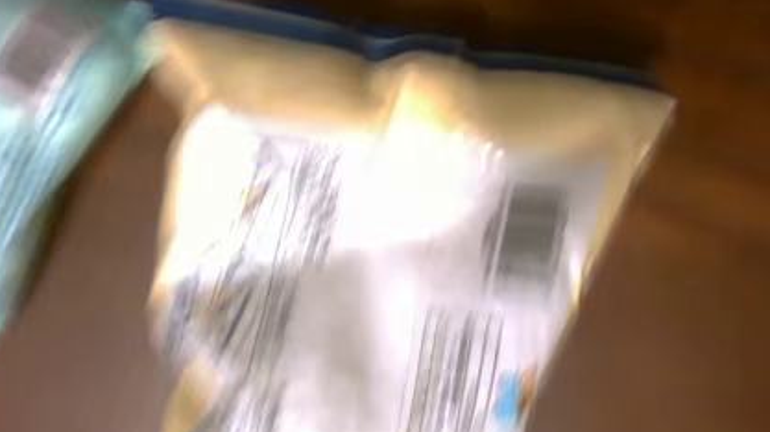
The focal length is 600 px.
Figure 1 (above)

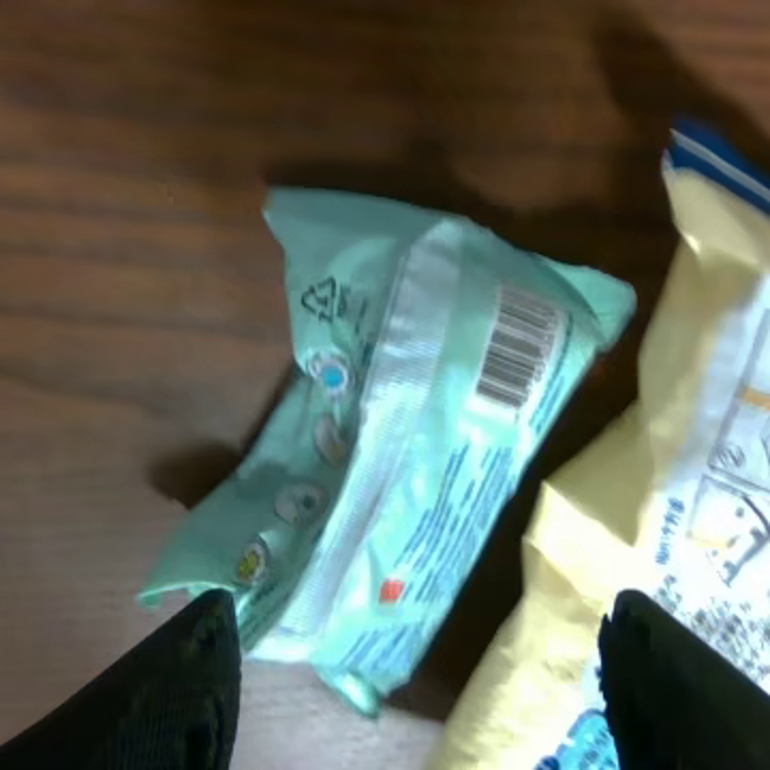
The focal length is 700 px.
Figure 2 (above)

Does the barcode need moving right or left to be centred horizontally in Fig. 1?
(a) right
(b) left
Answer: a
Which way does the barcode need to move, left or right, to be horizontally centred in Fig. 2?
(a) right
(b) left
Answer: b
